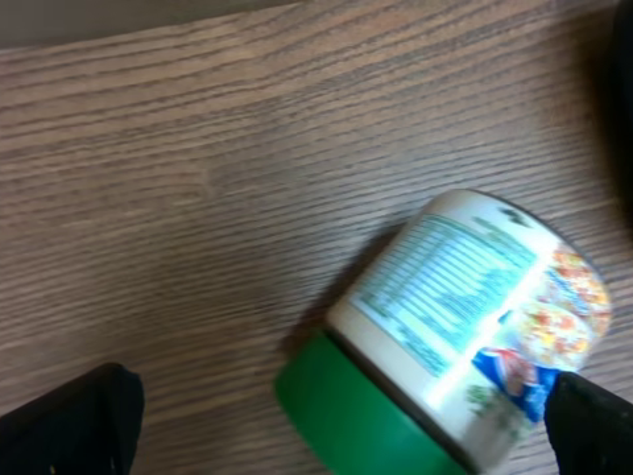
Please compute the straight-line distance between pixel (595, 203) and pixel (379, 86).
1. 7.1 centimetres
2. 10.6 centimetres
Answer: 2
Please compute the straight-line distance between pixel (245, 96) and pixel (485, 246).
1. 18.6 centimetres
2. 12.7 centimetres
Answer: 2
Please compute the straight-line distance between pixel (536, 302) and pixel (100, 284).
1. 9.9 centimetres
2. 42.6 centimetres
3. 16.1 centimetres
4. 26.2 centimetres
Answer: 3
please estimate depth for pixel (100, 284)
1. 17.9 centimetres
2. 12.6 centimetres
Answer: 1
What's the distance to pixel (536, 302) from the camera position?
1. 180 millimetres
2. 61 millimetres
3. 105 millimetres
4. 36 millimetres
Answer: 3
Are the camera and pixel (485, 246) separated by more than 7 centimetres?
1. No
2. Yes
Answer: 2
